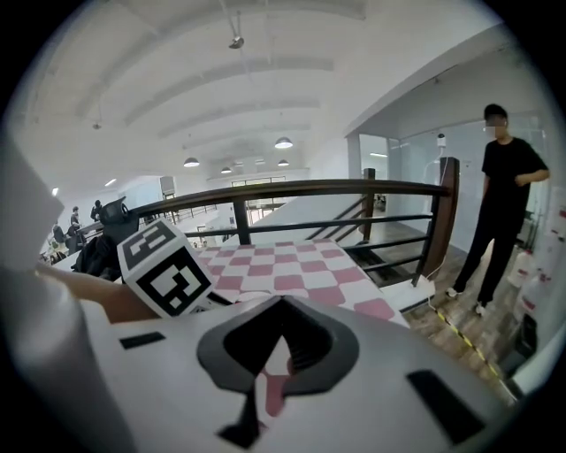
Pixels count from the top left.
Q1. Which is more close to camera, point column 187, row 139 or point column 396, row 212?
A1. point column 396, row 212

Q2. am i right that point column 347, row 243 is further from camera than point column 317, row 108
Answer yes or no.
A2. no

Q3. Tell me the distance from the viewpoint to point column 207, row 178.
A3. 576 centimetres

Q4. Point column 223, row 111 and point column 338, row 131: which one is nearer to the camera?
A4. point column 338, row 131

Q5. Can you estimate how far point column 223, row 111 is from point column 317, row 108?
A5. 274 centimetres

Q6. How far off is point column 396, row 212 from point column 187, row 139?
A6. 715 centimetres

